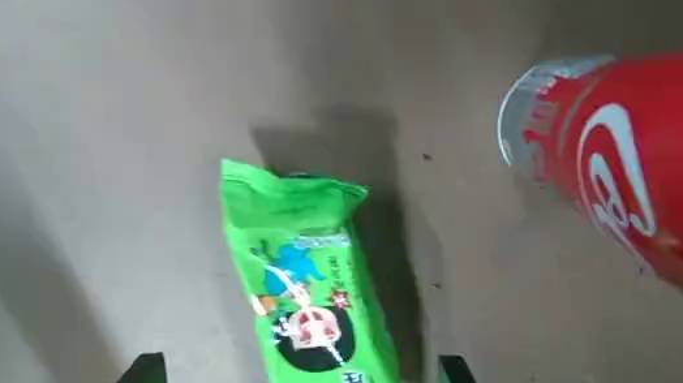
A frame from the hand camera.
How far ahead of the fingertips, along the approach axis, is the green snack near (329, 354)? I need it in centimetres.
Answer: about 4 centimetres
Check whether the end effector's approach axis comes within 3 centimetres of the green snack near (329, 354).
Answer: yes
